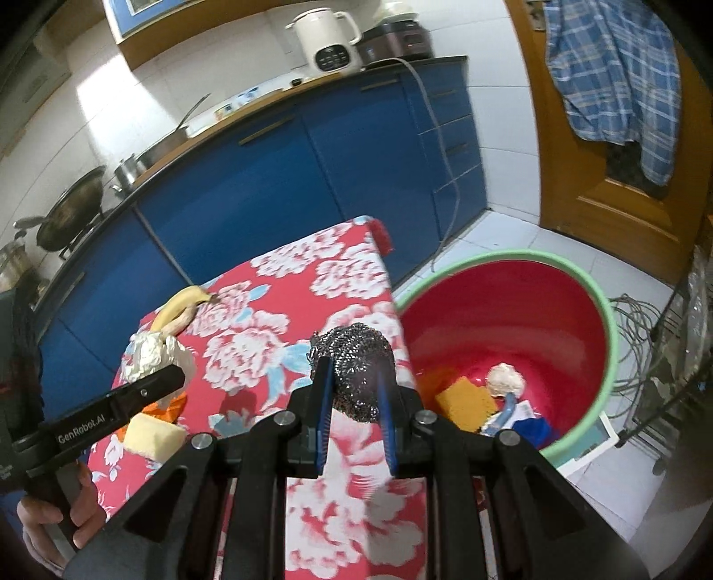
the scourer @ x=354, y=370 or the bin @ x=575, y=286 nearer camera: The scourer
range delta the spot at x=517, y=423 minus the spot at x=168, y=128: -41.6 centimetres
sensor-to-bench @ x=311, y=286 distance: 34.7 centimetres
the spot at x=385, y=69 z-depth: 62.6 centimetres
